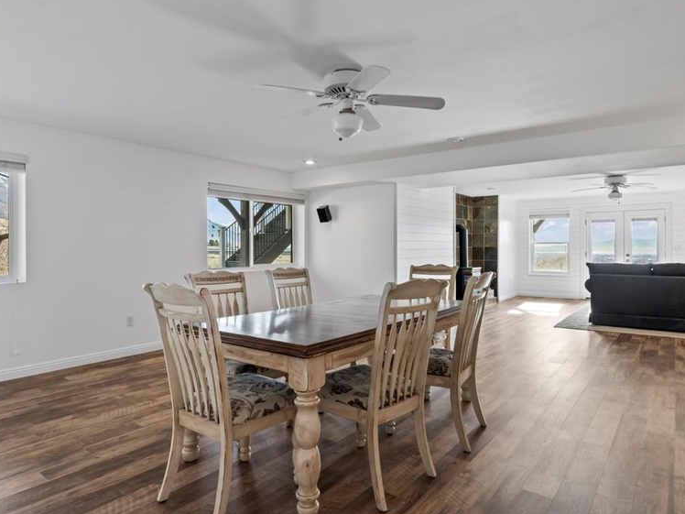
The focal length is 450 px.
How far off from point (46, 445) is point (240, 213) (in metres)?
4.06

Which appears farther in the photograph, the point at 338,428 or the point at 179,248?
the point at 179,248

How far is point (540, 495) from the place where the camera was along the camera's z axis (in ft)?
6.98

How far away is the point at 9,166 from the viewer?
13.4 ft

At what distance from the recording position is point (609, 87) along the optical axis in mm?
3193

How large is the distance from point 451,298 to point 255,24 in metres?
2.68

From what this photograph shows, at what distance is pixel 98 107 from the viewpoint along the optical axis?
12.3 ft

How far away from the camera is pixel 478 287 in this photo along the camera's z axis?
2.67m

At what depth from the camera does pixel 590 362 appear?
447 cm

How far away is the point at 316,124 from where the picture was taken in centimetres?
427

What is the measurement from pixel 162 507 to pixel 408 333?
1381 mm

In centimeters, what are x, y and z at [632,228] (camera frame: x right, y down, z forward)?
(613, -60, 929)

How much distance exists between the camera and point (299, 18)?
227cm

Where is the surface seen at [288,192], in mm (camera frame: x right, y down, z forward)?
(-831, -989, 6867)

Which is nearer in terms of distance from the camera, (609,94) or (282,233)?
(609,94)

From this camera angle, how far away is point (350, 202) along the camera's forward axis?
6.71m

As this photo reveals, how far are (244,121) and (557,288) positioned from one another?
27.4 feet

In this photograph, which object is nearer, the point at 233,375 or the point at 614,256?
the point at 233,375

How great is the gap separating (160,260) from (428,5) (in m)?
4.22

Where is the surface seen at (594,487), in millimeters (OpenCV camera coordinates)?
(1230, 1121, 2183)

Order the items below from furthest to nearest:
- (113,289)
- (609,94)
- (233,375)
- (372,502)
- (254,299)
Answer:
1. (254,299)
2. (113,289)
3. (609,94)
4. (233,375)
5. (372,502)

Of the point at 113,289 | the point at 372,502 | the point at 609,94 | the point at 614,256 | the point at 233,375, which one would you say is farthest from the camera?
the point at 614,256

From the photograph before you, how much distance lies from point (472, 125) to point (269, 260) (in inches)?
144
